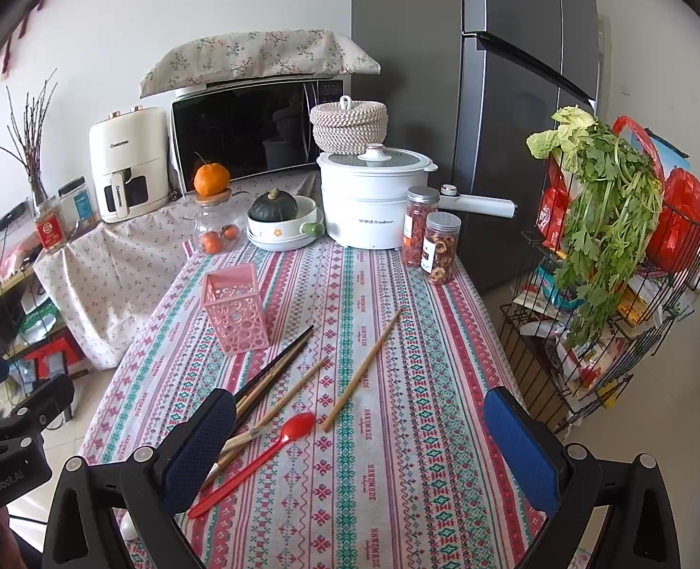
**Less than 300 millimetres from the camera: is that where the point at (548, 176) is? (yes/no)**
no

**In terms of distance to the camera, which is greater: the point at (377, 73) or the point at (444, 554)?**
point at (377, 73)

**Out of the point at (563, 352) and the point at (144, 290), which is closer in?**
point at (563, 352)

**The point at (442, 76) — depth in millimeters?**
588

**How much distance separates the camera from the point at (312, 388) in millimeters?**
347

